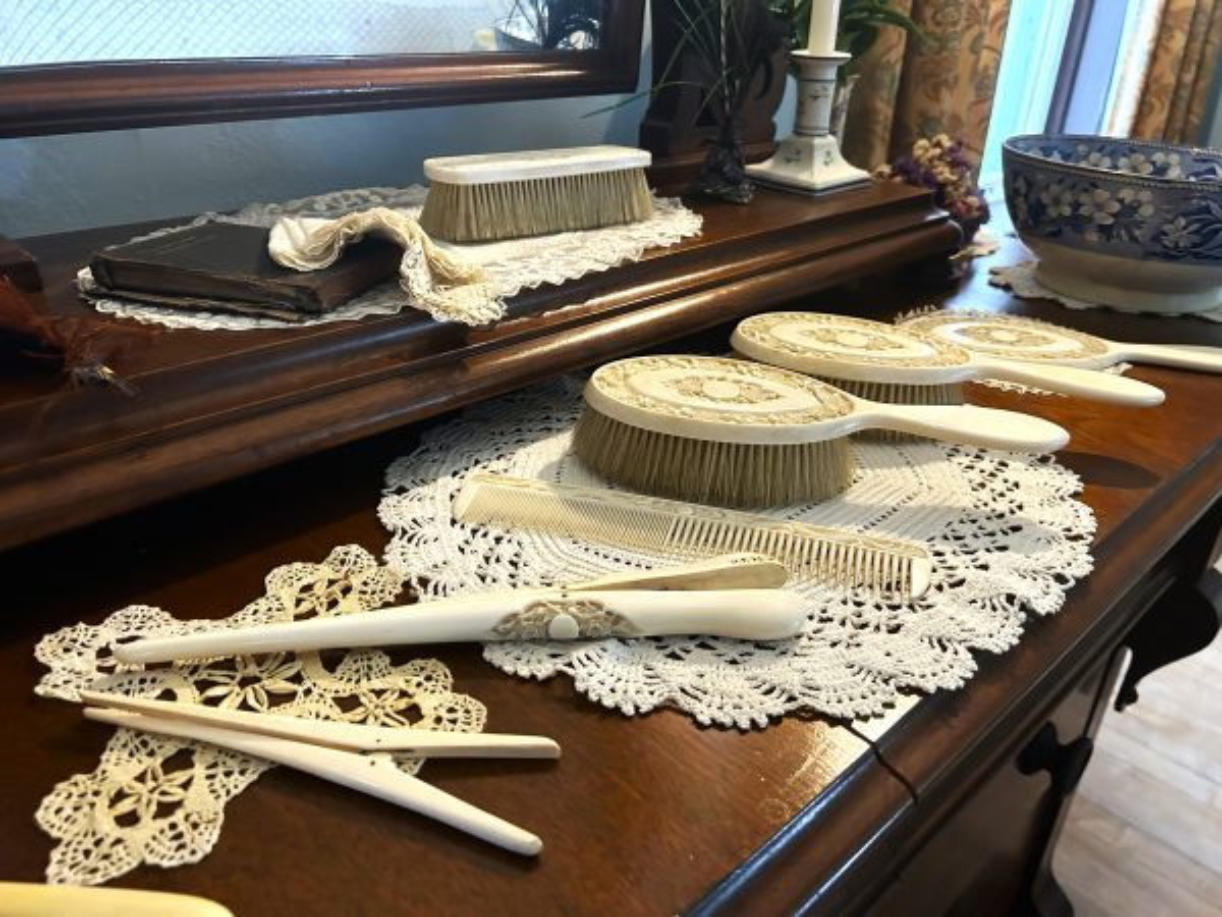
The oval hairbrush near (756, 430) vs the white crochet doily near (844, 634): which is larger in real life? Format: JSON
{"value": "white crochet doily"}
Can u tell how long the ivory comb near (695, 532) is
Report lengths in centimetres. Format: JSON
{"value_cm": 20.8}
